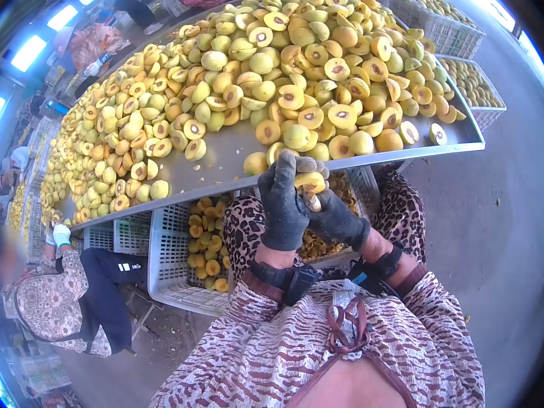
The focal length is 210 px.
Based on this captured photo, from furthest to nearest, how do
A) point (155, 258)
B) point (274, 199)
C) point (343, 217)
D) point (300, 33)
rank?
1. point (155, 258)
2. point (300, 33)
3. point (343, 217)
4. point (274, 199)

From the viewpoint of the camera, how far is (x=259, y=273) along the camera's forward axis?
302 mm

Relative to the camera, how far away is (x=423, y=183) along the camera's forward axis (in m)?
0.760

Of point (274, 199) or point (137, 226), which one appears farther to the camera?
point (137, 226)

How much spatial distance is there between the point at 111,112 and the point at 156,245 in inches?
21.15

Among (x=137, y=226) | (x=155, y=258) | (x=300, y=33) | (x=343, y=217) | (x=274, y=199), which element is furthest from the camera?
(x=137, y=226)

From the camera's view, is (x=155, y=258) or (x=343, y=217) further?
(x=155, y=258)

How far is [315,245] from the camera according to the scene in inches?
31.18

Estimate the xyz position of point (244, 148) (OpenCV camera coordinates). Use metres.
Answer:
(-0.072, -0.144, 0.531)

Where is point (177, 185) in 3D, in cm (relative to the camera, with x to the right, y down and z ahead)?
(-28.5, -5.7, 58.6)

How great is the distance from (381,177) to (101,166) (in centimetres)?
98.1

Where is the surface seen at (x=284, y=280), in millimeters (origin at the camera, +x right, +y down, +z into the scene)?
(21, 119, 309)

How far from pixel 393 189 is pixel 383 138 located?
14.3 cm

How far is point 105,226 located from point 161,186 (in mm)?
815

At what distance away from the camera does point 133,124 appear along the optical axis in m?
0.530

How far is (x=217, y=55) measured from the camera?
45.2 cm

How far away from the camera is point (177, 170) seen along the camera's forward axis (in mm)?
592

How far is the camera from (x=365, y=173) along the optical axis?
59.0 cm

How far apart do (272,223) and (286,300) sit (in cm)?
13.4

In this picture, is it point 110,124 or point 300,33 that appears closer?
point 300,33

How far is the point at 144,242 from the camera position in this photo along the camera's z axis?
0.904 m

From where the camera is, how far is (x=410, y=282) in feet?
0.860

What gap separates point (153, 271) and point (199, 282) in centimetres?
25.6
